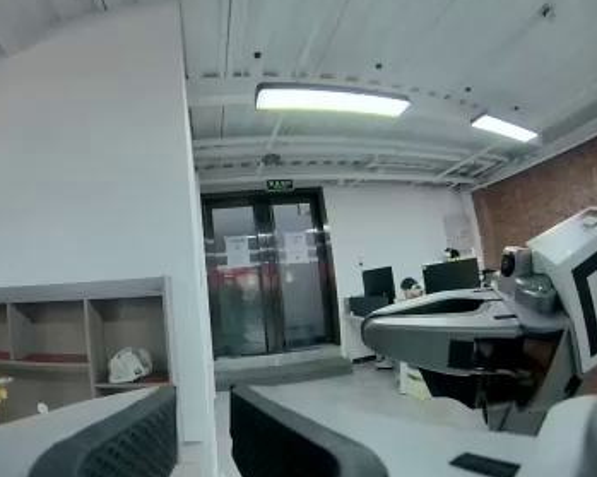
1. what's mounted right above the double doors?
a small green sign
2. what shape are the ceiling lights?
They're long, narrow rectangles.
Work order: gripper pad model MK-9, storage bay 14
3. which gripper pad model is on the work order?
The gripper pad model is MK-9.
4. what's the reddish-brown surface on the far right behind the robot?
It's a brick wall.
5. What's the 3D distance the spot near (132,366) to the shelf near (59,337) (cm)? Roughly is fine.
I'd say 35 centimetres.
